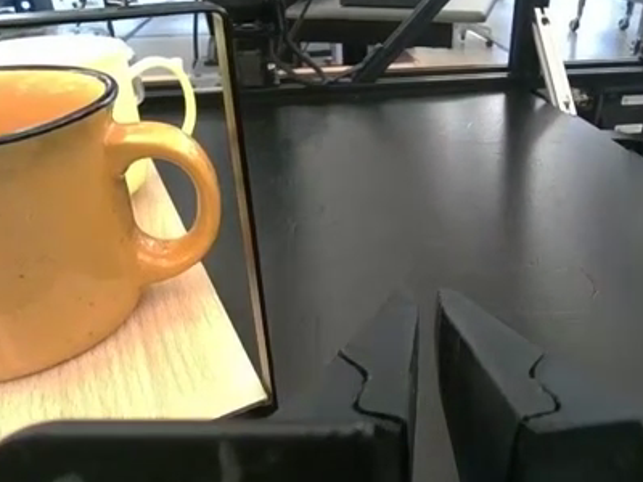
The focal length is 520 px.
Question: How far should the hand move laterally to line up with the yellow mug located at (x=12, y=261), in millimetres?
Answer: left 137

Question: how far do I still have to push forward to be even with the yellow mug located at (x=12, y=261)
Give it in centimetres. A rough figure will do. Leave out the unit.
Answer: 7

